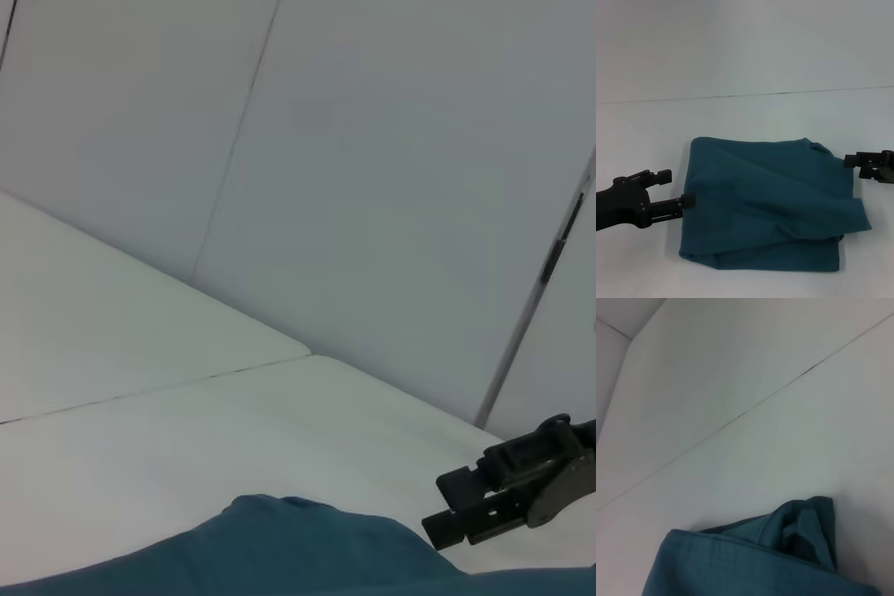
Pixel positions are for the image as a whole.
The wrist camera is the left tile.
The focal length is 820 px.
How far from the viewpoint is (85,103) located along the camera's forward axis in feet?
3.41

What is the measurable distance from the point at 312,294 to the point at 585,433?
469 mm

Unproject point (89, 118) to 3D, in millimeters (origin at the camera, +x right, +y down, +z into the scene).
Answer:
(-267, -230, 1040)

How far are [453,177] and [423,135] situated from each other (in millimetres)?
52

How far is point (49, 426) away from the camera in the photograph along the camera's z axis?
1.698 feet

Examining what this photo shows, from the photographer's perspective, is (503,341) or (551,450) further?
(503,341)

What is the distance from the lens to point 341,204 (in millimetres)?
890

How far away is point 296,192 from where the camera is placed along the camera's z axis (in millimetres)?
914

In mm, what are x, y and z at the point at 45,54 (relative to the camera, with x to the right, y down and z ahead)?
(-329, -319, 1061)

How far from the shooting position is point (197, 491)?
50.5 centimetres

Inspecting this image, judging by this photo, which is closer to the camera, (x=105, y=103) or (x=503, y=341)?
(x=503, y=341)

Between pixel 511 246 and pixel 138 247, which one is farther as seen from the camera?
pixel 138 247

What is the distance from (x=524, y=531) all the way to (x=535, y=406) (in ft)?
0.68

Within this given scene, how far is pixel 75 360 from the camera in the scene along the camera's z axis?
2.099 ft

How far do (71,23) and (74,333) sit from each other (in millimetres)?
520

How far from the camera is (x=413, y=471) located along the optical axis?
666 mm

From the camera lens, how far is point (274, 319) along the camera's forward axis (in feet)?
3.08
